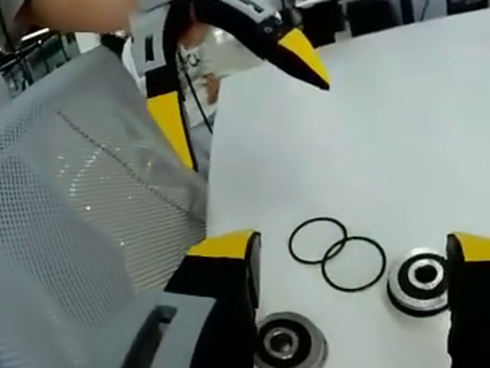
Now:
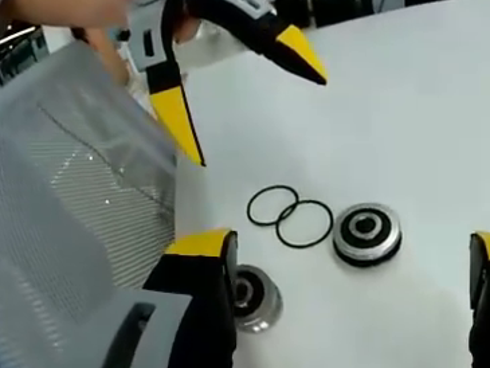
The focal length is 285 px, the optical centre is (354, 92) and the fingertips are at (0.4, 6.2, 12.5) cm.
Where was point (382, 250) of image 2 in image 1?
[442, 300]
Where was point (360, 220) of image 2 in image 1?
[420, 268]
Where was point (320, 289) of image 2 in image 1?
[370, 338]
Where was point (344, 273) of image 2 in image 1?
[398, 323]
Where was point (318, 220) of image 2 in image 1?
[370, 261]
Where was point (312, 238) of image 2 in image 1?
[362, 281]
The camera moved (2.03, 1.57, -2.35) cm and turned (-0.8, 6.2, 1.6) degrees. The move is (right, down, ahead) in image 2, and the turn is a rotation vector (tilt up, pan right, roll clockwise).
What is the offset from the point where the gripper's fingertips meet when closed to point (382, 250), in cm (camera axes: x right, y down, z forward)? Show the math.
In image 1: (442, 300)
Lens distortion: too large to triangulate
Estimated depth ≈ 14.3 cm
Right of the camera ≈ 1.6 cm
Down from the camera ≈ 8.9 cm
Offset = (right, down, depth) - fingertips = (1.6, 8.9, 14.3) - (0.4, 6.2, 12.5) = (1.2, 2.7, 1.8) cm
If I closed now, would that point be between the fingertips? no
